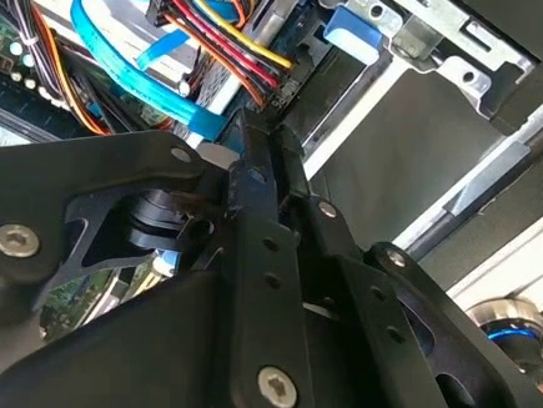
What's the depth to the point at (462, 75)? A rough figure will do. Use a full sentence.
In this image, the depth of the point at (462, 75) is roughly 15cm.
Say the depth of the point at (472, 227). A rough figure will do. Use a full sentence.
Looking through the camera, the point at (472, 227) is about 17cm away.
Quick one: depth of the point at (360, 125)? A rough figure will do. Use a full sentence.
From the viewpoint of this photo, the point at (360, 125) is 30cm away.
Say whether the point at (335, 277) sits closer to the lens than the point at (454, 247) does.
yes
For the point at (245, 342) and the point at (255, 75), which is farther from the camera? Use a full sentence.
Between the point at (245, 342) and the point at (255, 75), the greater distance from the camera belongs to the point at (255, 75).
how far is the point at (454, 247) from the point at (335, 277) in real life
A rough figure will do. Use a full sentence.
The vector from the point at (335, 277) to the point at (454, 247) has a length of 8cm.
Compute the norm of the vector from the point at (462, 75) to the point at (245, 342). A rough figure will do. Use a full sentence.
The vector from the point at (462, 75) to the point at (245, 342) has a length of 12cm.
